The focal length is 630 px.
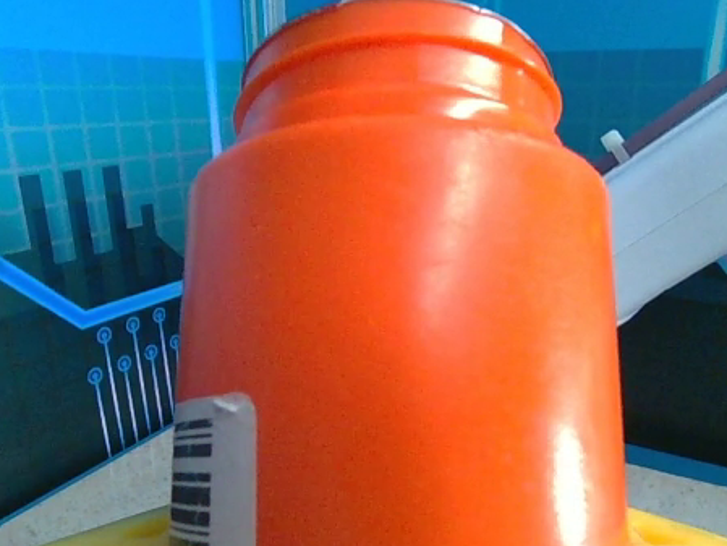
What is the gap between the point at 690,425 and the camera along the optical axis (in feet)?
2.111

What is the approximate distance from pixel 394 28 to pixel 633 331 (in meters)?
0.660

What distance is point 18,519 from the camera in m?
0.568

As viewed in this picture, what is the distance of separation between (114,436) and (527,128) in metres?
0.716

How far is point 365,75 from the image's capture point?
6.4 cm

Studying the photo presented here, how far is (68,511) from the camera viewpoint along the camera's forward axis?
1.899ft

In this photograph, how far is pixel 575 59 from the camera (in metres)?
0.629

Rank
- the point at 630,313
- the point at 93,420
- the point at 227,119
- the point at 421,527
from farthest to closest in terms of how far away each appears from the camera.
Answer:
1. the point at 227,119
2. the point at 93,420
3. the point at 630,313
4. the point at 421,527

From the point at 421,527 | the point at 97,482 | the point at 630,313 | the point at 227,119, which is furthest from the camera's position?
the point at 227,119

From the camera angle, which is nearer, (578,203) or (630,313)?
(578,203)

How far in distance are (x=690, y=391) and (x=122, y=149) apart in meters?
0.642

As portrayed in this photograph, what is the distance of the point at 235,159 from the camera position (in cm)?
6.2

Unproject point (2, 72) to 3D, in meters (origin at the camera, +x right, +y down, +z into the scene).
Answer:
(-0.308, -0.171, 0.557)

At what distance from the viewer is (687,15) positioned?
0.569 meters

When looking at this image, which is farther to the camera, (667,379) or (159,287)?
(159,287)

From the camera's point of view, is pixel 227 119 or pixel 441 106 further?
pixel 227 119

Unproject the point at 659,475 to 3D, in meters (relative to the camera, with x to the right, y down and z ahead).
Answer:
(0.298, 0.203, 0.608)

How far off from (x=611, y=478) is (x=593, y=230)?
2.5 centimetres

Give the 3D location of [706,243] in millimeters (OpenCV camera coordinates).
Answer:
(139, -12, 248)

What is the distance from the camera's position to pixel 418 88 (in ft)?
0.206

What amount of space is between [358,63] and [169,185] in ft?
2.286

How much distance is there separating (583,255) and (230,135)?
77.5 centimetres

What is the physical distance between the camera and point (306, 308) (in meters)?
0.054
